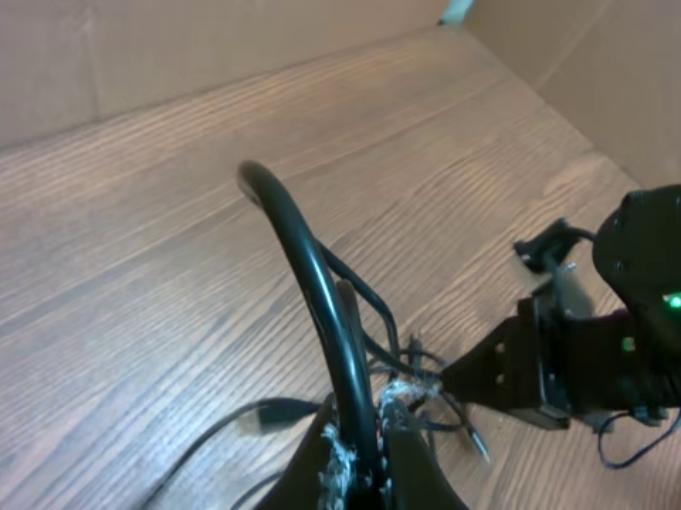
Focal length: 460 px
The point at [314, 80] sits 67 cm from the camera.
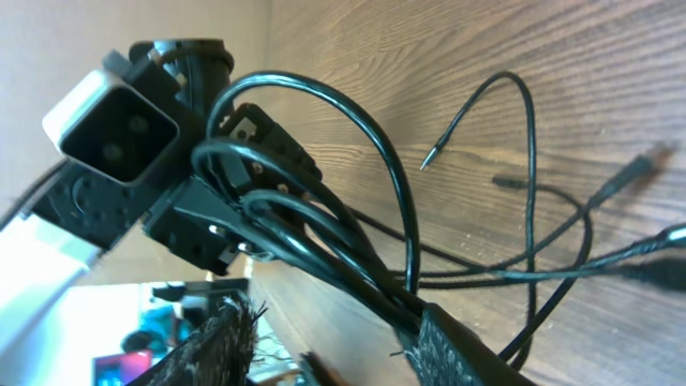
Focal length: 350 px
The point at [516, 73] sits 29 cm from the camera.
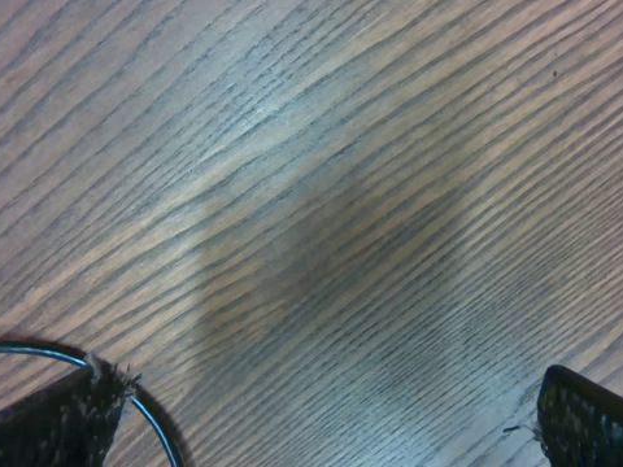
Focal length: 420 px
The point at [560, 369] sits 9 cm from the camera.
